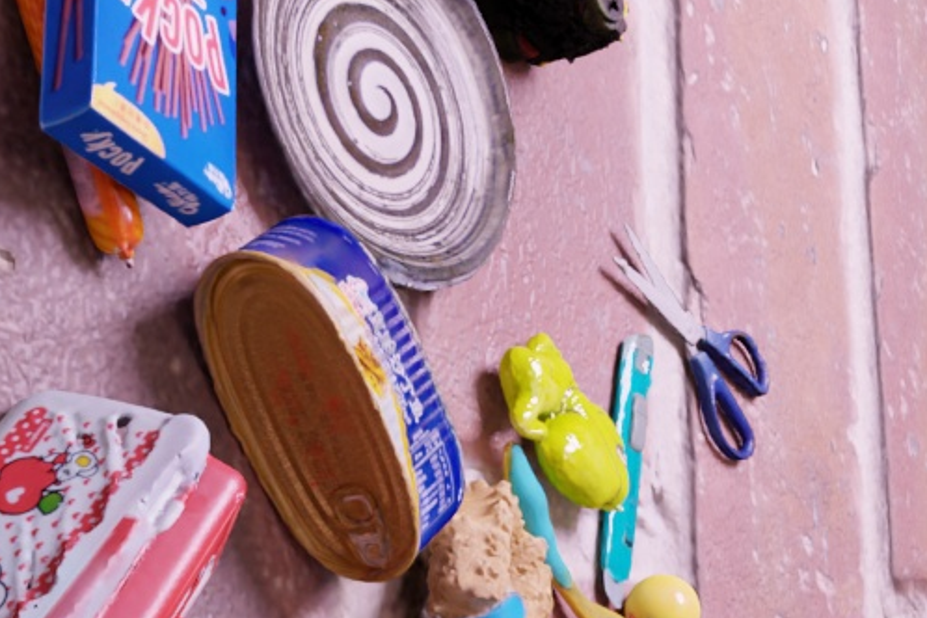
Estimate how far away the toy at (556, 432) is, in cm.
86.2
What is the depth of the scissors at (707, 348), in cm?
99.9
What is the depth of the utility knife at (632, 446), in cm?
92.3
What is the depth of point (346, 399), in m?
0.675
